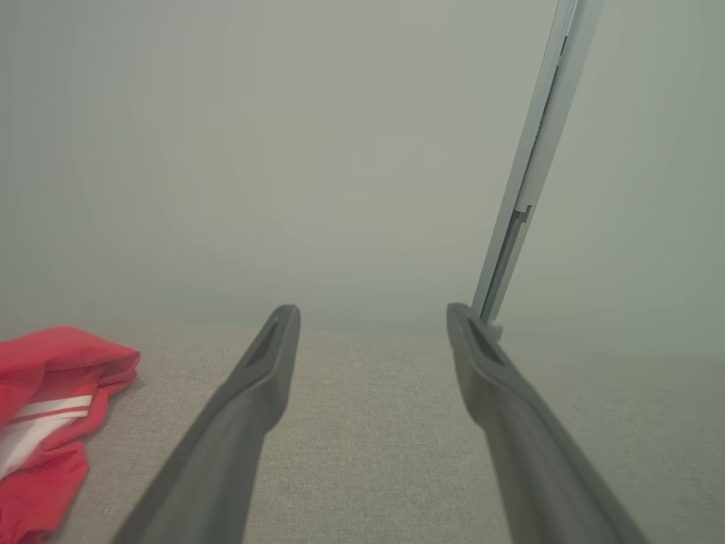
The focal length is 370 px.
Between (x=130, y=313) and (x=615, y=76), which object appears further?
(x=130, y=313)

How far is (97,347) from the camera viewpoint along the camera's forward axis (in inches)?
11.69

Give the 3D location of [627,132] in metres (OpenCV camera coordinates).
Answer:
(0.486, -0.257, 0.659)

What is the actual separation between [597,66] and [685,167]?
284 millimetres

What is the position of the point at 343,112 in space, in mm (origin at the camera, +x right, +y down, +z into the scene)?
(-29, -255, 609)

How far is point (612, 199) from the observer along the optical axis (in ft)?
2.328

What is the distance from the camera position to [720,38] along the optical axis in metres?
0.592

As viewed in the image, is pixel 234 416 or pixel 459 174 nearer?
pixel 234 416

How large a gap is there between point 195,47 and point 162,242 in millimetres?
314

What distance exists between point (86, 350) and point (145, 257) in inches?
16.61

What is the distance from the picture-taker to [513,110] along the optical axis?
633 millimetres

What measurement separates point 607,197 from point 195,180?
760 mm

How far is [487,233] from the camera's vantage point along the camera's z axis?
2.370 ft

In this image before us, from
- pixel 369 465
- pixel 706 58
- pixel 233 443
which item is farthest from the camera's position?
pixel 706 58

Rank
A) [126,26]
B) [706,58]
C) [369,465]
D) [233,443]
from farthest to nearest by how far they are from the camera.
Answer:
[706,58]
[126,26]
[369,465]
[233,443]

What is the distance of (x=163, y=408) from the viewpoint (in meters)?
0.317

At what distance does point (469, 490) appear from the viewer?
0.268 m

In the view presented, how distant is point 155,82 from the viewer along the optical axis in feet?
1.845

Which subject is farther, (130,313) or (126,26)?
(130,313)

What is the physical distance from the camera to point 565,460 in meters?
0.056

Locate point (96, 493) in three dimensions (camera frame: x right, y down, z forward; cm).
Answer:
(-17.8, 14.8, 24.1)

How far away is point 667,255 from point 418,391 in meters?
0.741

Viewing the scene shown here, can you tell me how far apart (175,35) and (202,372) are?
0.482 m
